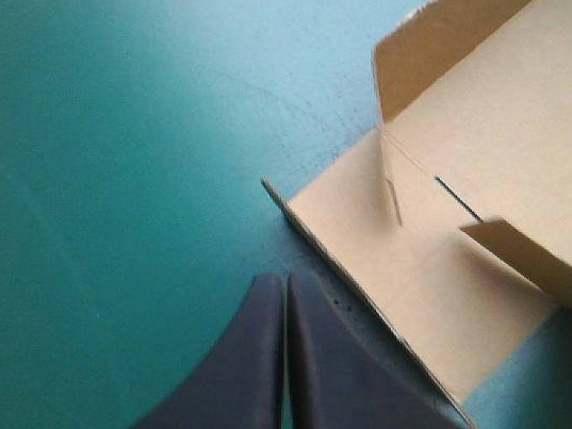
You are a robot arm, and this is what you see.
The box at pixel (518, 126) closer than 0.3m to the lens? Nope
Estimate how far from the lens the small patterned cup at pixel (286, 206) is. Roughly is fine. The camera can't see the small patterned cup from here.
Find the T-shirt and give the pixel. I can't see the T-shirt here.
